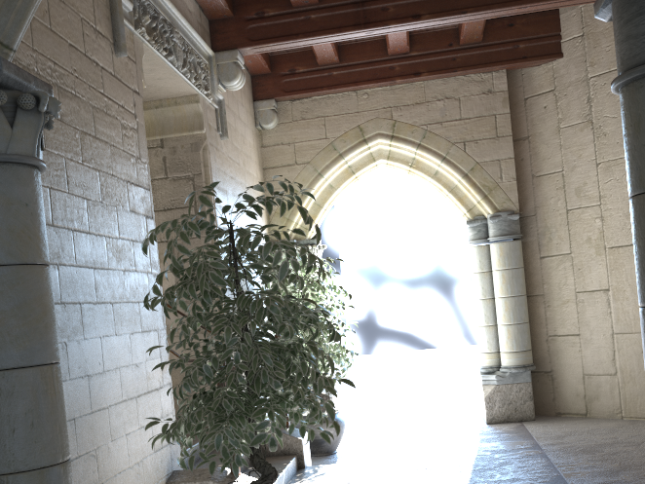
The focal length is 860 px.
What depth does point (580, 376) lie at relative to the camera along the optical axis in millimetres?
7151

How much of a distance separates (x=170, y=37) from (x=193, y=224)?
224 centimetres

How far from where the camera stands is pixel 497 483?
195 inches

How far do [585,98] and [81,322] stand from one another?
514 centimetres

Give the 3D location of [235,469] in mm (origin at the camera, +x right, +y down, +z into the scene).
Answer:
(-306, 801, 2969)

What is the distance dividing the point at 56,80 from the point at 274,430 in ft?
5.03

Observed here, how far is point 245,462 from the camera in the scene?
3003mm

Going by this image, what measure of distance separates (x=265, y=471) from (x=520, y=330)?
14.8 ft

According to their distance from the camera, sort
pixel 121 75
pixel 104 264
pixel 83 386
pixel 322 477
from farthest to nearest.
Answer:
pixel 322 477, pixel 121 75, pixel 104 264, pixel 83 386

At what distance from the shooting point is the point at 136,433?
359cm

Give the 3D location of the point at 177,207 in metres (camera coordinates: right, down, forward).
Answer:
(-0.93, -0.22, 5.57)

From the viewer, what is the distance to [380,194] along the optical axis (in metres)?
9.36

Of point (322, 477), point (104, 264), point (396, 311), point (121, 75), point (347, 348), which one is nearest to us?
point (104, 264)

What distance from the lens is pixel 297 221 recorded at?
762 centimetres

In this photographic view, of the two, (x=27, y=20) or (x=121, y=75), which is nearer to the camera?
(x=27, y=20)

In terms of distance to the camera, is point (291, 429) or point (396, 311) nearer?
point (291, 429)

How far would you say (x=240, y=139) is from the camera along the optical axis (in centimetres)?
672

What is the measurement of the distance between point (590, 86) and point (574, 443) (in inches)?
112

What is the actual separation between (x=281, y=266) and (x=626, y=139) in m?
1.39

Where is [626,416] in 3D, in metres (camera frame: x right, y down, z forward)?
(2.40, 1.38, 6.83)

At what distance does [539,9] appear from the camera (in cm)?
596

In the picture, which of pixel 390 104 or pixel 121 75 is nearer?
pixel 121 75

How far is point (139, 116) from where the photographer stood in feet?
13.8
